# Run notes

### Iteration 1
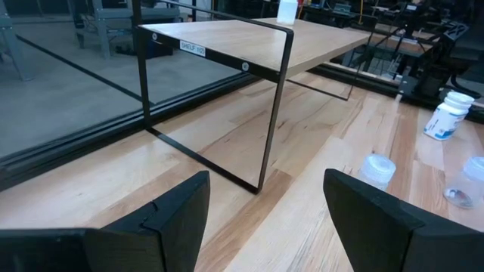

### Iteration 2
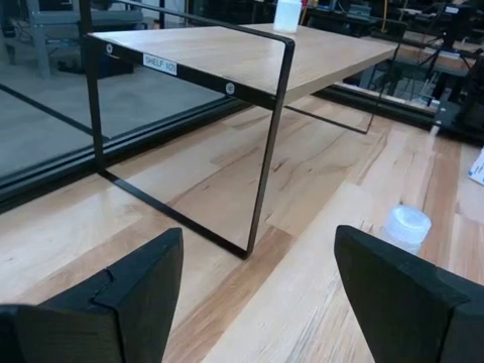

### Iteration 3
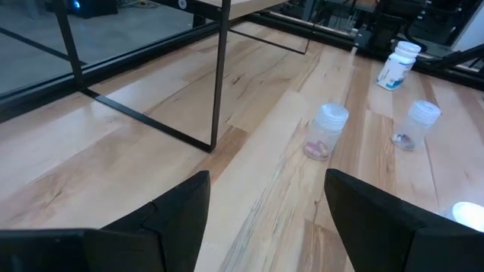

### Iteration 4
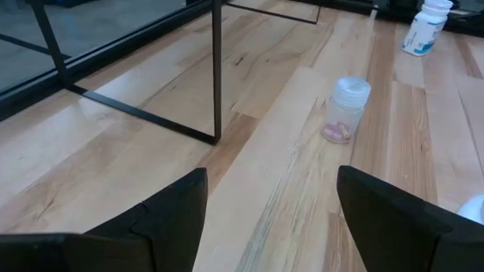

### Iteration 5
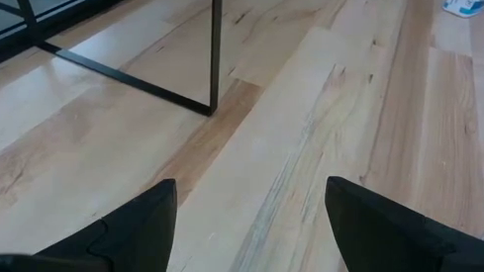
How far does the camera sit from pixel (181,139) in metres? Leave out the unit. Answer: 0.239
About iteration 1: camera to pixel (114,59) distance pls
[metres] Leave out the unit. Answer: 3.050
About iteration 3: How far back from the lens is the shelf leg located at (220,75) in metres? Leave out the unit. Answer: 0.225
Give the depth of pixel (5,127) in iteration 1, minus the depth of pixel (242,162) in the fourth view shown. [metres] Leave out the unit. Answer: 1.374
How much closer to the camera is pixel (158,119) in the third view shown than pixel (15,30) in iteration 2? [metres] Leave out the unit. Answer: 2.771
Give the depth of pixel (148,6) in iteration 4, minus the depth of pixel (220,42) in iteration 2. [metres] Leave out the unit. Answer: 2.707
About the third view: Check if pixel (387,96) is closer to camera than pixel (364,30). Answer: yep
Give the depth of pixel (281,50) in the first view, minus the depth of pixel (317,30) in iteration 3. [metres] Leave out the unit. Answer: -0.406
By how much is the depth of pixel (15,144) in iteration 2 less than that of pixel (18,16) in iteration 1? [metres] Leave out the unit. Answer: 1.009
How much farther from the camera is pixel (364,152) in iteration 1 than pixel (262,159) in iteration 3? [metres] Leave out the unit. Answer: 0.116
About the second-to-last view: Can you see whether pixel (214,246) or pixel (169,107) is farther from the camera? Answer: pixel (169,107)
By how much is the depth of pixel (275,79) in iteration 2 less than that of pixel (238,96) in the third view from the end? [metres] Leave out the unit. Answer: 0.134
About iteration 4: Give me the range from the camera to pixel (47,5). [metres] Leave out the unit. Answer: 2.899
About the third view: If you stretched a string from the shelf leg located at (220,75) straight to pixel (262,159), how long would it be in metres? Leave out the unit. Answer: 0.107
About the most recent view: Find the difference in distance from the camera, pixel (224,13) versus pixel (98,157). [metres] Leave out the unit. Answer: 0.179
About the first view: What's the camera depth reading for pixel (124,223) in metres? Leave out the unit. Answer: 0.061
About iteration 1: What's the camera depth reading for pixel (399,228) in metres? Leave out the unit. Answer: 0.061
